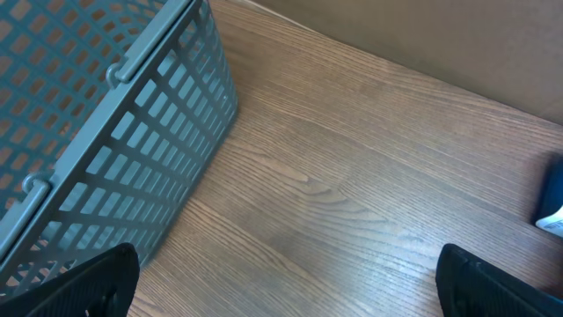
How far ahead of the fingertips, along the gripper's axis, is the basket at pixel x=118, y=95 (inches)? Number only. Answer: 5.9
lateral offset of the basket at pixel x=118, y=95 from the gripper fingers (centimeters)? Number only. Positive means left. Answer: +12.8
